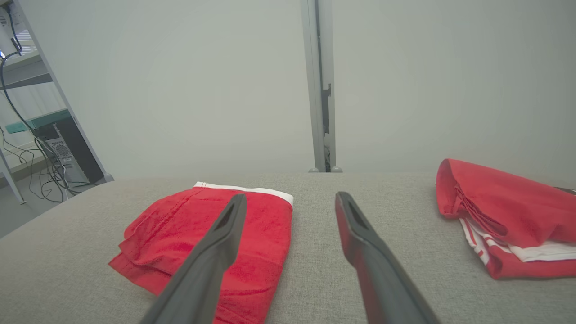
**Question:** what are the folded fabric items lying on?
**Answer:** they're lying on a flat, greyish surface that looks like a tabletop.

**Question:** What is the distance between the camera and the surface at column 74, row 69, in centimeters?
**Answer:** 76.1

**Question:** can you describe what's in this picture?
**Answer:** two dark gripper fingers point over a greyish surface with a folded red cloth on the left and another red cloth with white trim on the right, in front of a pale panel wall with cables and equipment off to the left.

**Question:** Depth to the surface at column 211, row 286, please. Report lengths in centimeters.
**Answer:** 6.8

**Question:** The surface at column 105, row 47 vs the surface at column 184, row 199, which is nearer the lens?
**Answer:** surface at column 184, row 199

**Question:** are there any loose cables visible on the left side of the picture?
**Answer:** yes, there are some dark cables hanging and tangled on the left.

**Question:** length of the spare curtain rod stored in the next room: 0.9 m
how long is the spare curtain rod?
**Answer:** 0.9 m

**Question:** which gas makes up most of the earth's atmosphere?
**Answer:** nitrogen

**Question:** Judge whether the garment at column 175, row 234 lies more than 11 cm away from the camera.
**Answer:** Yes.

